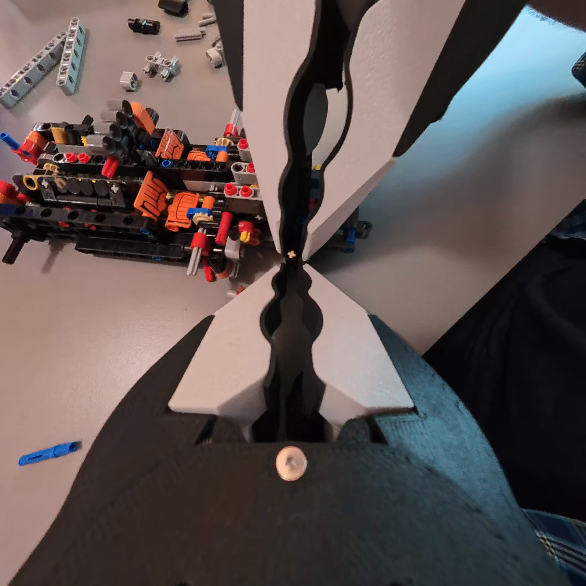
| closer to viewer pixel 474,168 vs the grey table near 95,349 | grey table near 95,349 |
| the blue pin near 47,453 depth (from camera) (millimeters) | 121 |
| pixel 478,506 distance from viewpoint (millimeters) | 47 |
